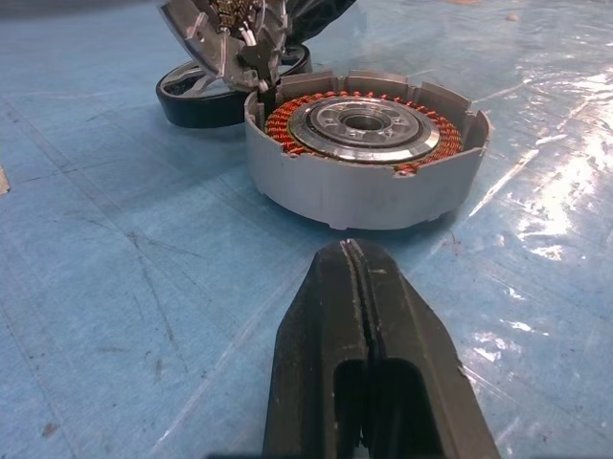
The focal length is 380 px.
The camera's distance to the surface at (404, 54) comes out to 32.1 cm.
In terms of distance to the camera, between the surface at (492, 374) and the surface at (53, 253) the larger belongs to the surface at (53, 253).
The scene depth at the surface at (500, 169) is 18.3 cm.
The surface at (79, 337) has a depth from the camera of 10.2 cm.
